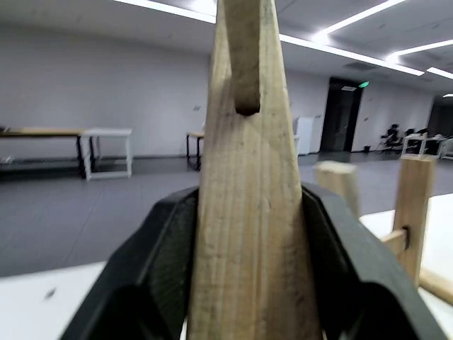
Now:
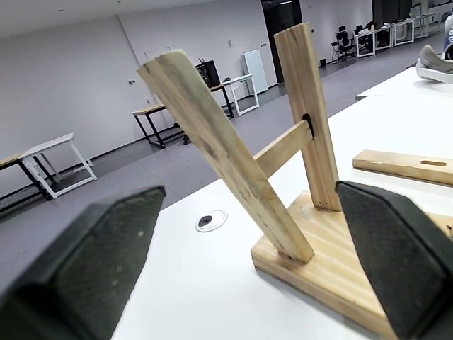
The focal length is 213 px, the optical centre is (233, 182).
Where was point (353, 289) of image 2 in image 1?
out of view
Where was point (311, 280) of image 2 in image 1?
out of view
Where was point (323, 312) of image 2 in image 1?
out of view
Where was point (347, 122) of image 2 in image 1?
hidden
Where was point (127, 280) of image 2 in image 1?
on the gripper
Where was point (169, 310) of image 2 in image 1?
out of view
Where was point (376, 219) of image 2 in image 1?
on the gripper
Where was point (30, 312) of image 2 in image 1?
on the gripper
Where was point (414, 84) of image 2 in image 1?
out of view
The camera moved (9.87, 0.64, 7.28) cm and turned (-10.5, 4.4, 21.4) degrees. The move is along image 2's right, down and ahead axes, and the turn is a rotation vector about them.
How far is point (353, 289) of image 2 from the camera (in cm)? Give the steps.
In image 1: out of view, so can't triangulate
Estimated depth ≈ 18.2 cm
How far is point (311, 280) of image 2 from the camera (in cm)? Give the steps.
In image 1: out of view, so can't triangulate
Estimated depth ≈ 20.2 cm
